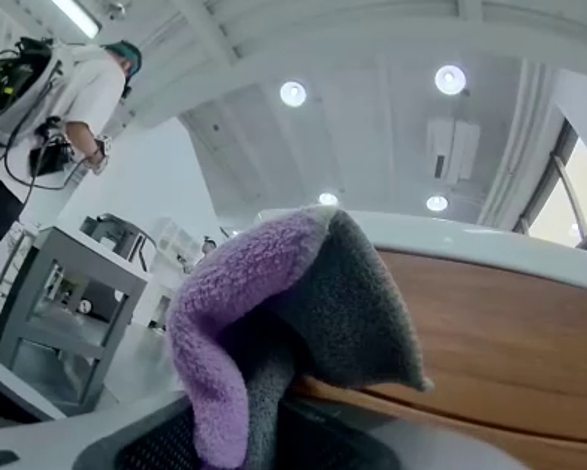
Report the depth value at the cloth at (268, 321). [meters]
Roughly 0.087 m from the viewpoint.
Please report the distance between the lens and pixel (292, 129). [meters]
It's roughly 4.789 m from the lens.
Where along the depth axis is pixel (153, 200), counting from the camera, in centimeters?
It's about 310.2 cm away.
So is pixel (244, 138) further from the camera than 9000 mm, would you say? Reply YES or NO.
NO
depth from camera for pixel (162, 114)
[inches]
Depth: 93.4 in.
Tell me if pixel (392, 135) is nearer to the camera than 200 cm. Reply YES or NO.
NO
